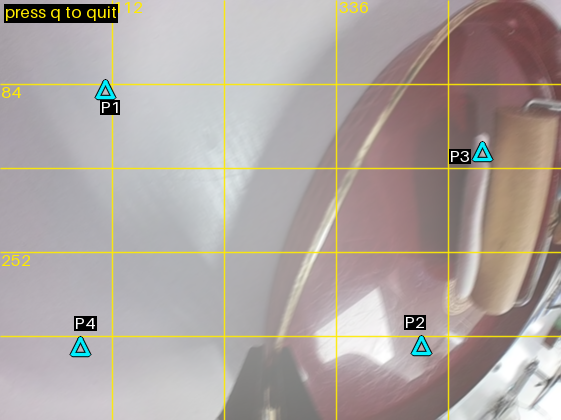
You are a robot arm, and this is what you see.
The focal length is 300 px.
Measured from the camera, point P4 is 3.2 inches away.
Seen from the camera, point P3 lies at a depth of 4.2 inches.
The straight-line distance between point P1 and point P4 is 3.4 inches.
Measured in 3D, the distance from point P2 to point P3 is 5.0 inches.
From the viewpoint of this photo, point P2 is 6.4 inches away.
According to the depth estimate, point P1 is 2.5 inches from the camera.
